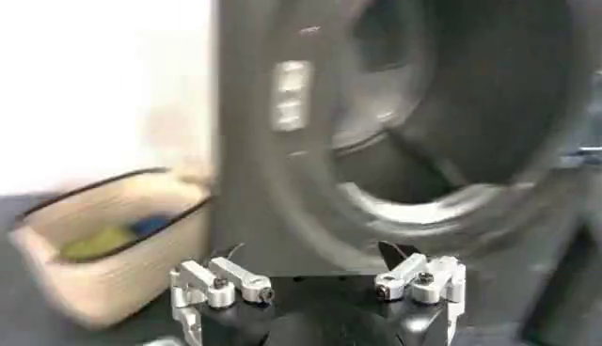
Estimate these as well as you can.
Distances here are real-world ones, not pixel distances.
The distance of the spot at (x=464, y=322) from the spot at (x=218, y=235) is about 56.2 centimetres.
The spot at (x=79, y=116) is at a depth of 101.7 centimetres.
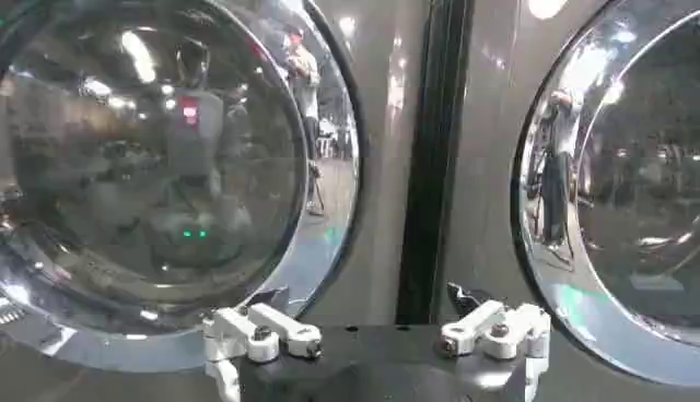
The distance of the spot at (x=401, y=194) from the spot at (x=385, y=205) is about 3.0 centimetres.
The spot at (x=444, y=169) is at a depth of 51.4 centimetres.
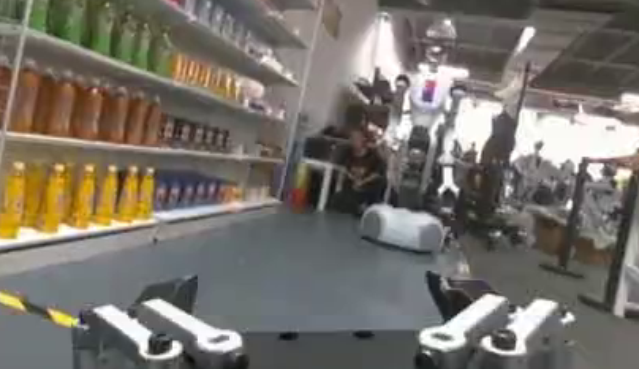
The distance of the spot at (x=397, y=268) from the spot at (x=30, y=301) is about 219.7 centimetres.
The spot at (x=51, y=67) is at a depth of 168.7 centimetres.
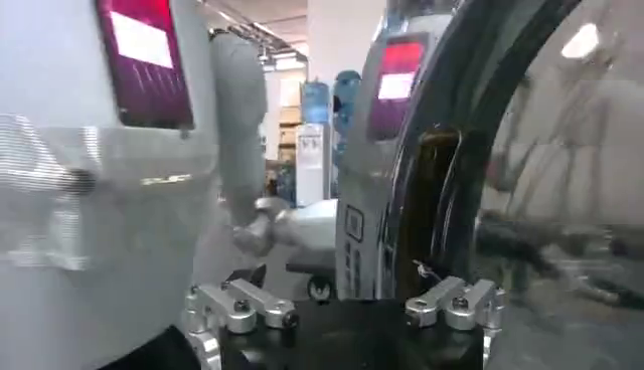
The distance of the spot at (x=193, y=203) from the spot at (x=0, y=191) is about 15.1 centimetres.
The spot at (x=303, y=187) is at a depth of 372.7 centimetres.
